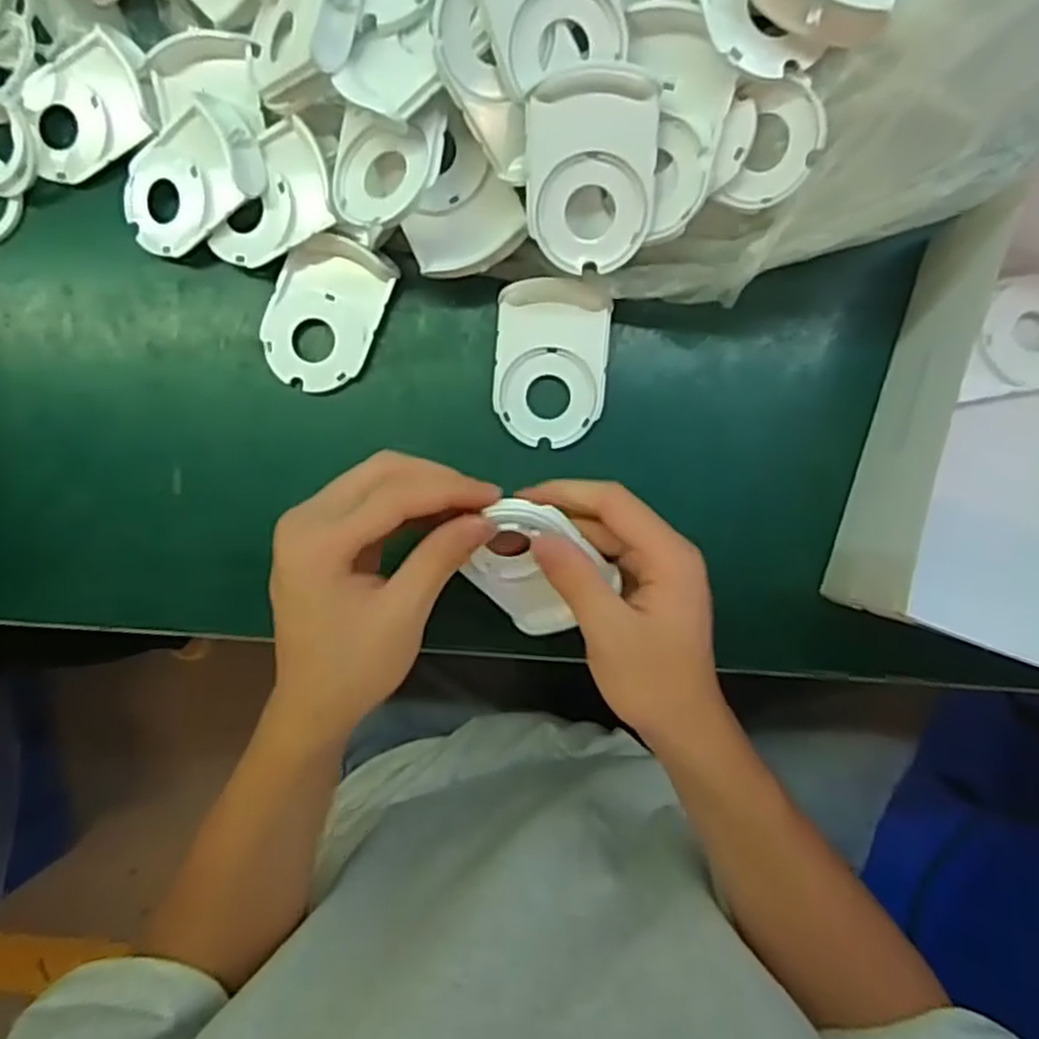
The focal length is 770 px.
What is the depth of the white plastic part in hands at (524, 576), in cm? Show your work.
Edge pixels: (521, 499), (618, 593)
Physical size ≈ 6.2 cm
Size in pixels = √((618 - 521)² + (593 - 499)²) = 135 px
Depth = focal length · physical size / size in pixels = 770 · 6.2 / 135 = 35.4 cm
